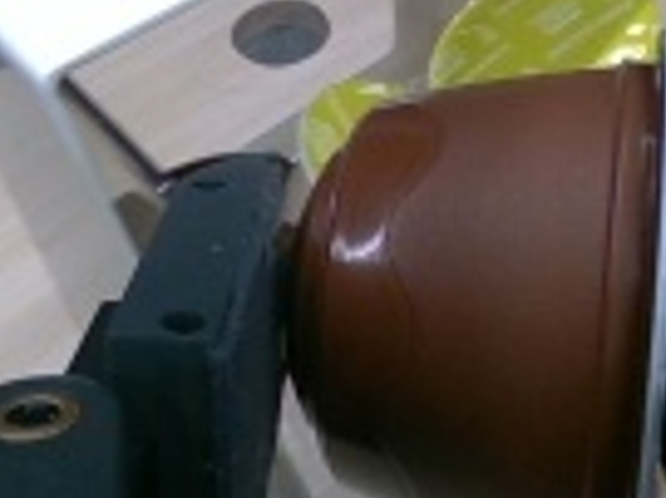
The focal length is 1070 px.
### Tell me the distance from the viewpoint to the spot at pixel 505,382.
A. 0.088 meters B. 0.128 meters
A

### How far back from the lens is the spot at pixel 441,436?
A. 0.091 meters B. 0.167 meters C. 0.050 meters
A

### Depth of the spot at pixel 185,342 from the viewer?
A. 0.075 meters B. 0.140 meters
A

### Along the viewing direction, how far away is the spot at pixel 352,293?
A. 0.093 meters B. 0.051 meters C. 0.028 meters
A

